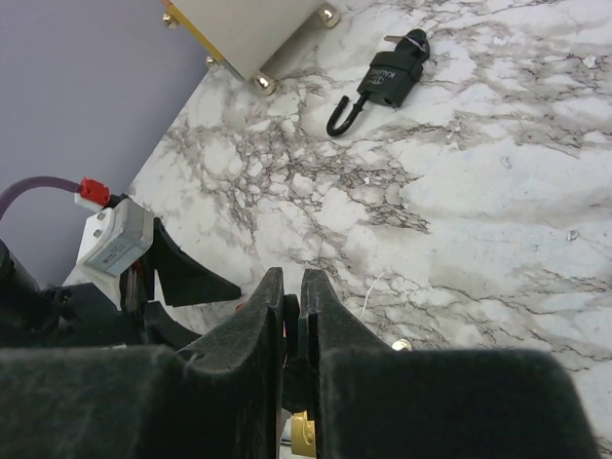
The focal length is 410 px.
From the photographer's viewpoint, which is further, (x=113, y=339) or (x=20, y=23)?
(x=20, y=23)

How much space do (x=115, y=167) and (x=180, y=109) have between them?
0.519ft

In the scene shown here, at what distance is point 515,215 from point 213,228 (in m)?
0.350

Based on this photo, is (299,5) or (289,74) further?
(289,74)

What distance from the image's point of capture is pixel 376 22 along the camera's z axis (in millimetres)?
497

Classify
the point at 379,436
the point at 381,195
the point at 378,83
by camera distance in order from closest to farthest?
the point at 379,436 < the point at 381,195 < the point at 378,83

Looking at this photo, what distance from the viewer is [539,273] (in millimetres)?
272

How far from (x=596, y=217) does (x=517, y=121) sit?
105mm

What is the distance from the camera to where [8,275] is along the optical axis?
0.261m

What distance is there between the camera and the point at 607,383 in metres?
0.227

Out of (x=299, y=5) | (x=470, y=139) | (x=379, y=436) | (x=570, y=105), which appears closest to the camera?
(x=379, y=436)

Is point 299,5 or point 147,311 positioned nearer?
point 147,311

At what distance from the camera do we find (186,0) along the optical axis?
0.425 meters

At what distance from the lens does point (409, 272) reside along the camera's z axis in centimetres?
33.0

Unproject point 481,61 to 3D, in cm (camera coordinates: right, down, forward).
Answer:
(16.7, -16.0, 37.7)

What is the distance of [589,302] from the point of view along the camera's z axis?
0.814ft

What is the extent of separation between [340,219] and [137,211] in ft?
0.622

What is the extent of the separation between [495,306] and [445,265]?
0.161 feet

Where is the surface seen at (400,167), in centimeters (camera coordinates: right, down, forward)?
(9.0, -5.8, 38.0)

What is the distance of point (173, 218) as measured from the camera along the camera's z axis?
1.913ft

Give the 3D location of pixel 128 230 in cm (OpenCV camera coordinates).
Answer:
(-11.4, 0.1, 26.3)

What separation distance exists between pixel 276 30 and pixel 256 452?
535mm

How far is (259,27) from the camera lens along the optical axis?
1.599 feet
